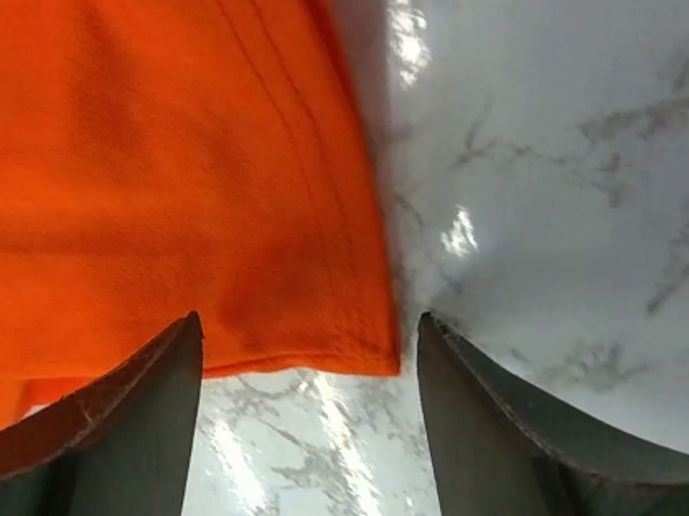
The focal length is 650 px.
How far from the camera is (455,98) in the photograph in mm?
122

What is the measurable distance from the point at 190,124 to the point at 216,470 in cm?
13.4

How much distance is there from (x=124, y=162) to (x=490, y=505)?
0.109 metres

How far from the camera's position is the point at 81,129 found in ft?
0.482

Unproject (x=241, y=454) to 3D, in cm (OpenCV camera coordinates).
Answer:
(-3.4, 6.5, 21.3)

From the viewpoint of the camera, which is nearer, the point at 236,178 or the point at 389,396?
the point at 236,178

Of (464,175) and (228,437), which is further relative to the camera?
(228,437)

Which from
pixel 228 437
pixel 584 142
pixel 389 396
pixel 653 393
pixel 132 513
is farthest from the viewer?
pixel 228 437

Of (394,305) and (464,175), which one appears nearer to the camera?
(464,175)

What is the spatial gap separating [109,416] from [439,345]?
2.57 inches

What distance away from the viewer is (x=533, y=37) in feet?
0.363

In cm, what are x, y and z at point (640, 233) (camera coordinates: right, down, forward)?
(5.4, -0.5, 12.0)

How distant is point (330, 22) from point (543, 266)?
2.53 inches

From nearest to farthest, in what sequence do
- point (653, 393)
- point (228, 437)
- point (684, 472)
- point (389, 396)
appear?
point (684, 472) < point (653, 393) < point (389, 396) < point (228, 437)

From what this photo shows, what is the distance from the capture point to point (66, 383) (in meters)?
0.186

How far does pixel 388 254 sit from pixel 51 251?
0.290 ft

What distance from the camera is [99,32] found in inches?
5.37

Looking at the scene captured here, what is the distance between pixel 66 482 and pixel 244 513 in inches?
6.99

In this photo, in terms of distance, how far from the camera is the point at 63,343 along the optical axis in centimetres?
17.4

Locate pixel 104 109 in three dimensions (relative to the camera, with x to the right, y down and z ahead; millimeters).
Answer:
(-55, -34, 144)

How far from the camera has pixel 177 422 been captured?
11.9 cm

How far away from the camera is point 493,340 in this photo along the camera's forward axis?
14.6cm

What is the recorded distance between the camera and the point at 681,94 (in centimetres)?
10.6
